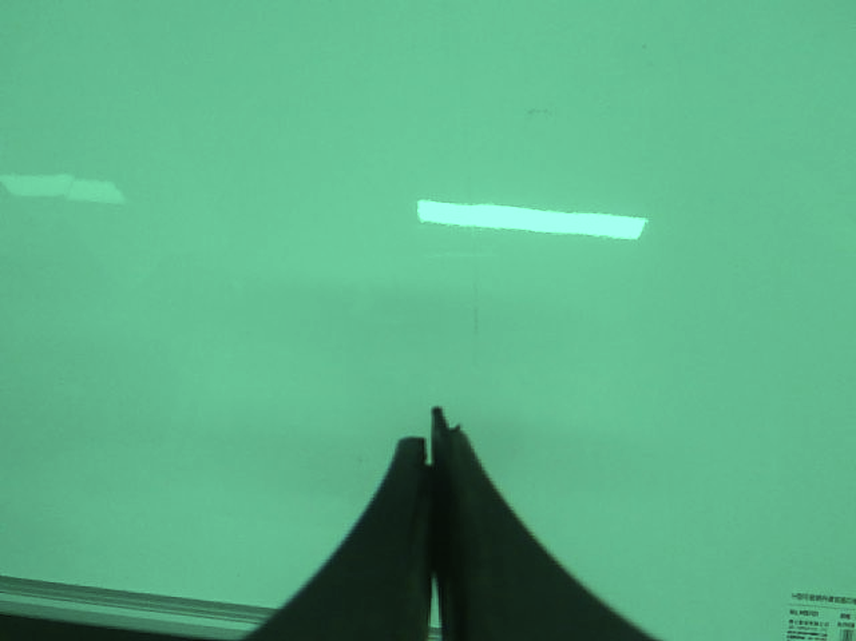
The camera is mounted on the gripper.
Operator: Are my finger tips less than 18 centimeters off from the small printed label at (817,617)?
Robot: no
